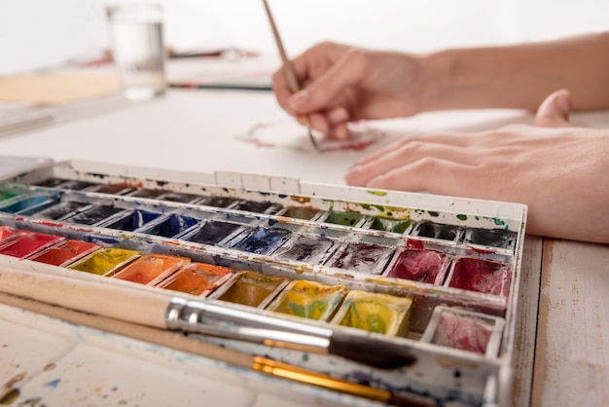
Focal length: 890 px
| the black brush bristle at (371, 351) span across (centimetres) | 0.7 |
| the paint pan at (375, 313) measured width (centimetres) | 2.1 |
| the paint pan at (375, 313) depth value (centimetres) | 26.3 |
